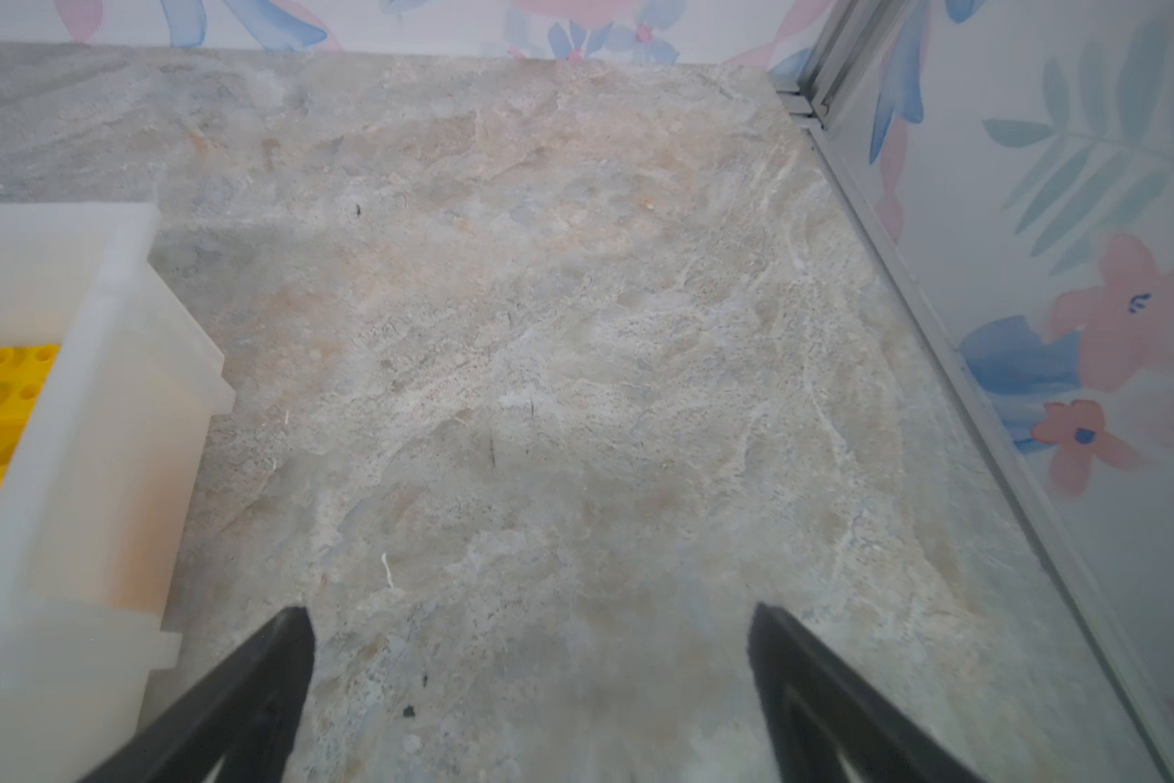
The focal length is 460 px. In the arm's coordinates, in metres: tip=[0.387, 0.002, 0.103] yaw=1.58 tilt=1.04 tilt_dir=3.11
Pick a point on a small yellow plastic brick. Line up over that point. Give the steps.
Small yellow plastic brick: pixel (2, 387)
Spot straight below the gripper: (511, 659)
Offset right in the picture ≈ -0.203 m
Offset up in the picture ≈ 0.086 m
Picture right, in the arm's axes = (cos(yaw), sin(yaw)) = (cos(1.58), sin(1.58)) = (-0.009, 1.000)
Picture up, in the arm's axes = (-sin(yaw), cos(yaw)) = (-1.000, -0.009)
Move = offset right * picture right + offset up * picture up = -0.203 * (-0.009, 1.000) + 0.086 * (-1.000, -0.009) = (-0.084, -0.204) m
New position = tip + move = (0.387, 0.002) + (-0.084, -0.204) = (0.303, -0.202) m
Distance to move = sqrt((-0.084)^2 + (-0.204)^2) = 0.221 m
Lined up before the move (within 0.02 m)? 0.221 >= 0.02, so no
